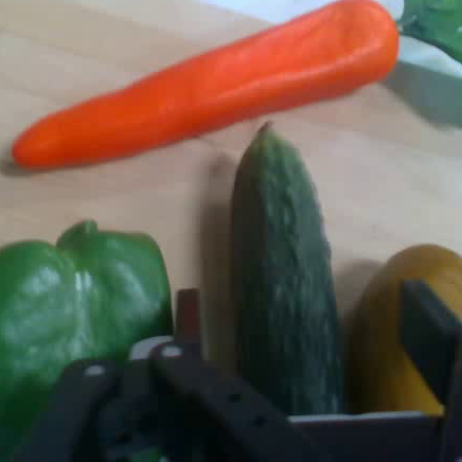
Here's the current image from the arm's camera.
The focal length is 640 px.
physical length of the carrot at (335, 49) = 17 centimetres
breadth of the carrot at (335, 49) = 3 centimetres
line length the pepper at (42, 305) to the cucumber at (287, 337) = 8 centimetres
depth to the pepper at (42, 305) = 18 centimetres
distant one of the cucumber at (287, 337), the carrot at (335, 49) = The carrot
